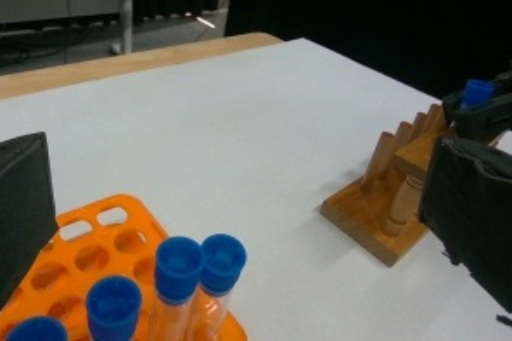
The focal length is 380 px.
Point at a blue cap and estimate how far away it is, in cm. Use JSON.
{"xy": [115, 295], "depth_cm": 11.4}
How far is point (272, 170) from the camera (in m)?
0.359
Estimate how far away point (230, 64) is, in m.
0.552
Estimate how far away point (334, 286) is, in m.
0.259
